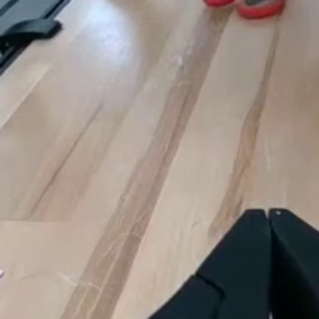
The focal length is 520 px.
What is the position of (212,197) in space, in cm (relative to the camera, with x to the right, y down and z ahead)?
(2.9, 2.0, 28.4)

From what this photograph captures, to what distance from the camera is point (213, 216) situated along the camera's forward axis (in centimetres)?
27.2

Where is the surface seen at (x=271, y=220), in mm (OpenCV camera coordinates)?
(21, 11, 97)

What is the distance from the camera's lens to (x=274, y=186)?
278 millimetres

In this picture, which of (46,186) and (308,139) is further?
(46,186)

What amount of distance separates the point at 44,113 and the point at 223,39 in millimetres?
150

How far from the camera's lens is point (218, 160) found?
30.5 cm

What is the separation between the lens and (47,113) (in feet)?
1.275

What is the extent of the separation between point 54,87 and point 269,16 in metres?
0.184

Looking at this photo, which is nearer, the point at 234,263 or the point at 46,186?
the point at 234,263

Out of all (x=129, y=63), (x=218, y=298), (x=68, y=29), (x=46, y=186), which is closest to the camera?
(x=218, y=298)

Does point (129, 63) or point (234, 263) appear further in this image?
point (129, 63)

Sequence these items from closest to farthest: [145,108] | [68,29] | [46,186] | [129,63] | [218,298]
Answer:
[218,298] < [46,186] < [145,108] < [129,63] < [68,29]

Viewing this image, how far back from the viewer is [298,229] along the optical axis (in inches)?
3.53

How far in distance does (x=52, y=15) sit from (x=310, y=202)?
1.185 ft

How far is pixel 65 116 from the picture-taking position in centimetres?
37.9

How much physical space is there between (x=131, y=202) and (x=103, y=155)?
0.050 meters

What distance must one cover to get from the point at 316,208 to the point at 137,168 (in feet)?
0.362

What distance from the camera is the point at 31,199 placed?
0.320 metres

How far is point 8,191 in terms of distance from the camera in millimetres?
330

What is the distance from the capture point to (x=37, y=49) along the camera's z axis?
0.476 metres

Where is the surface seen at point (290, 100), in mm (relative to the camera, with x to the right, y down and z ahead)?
(86, -38, 331)

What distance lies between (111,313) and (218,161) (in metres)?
0.107
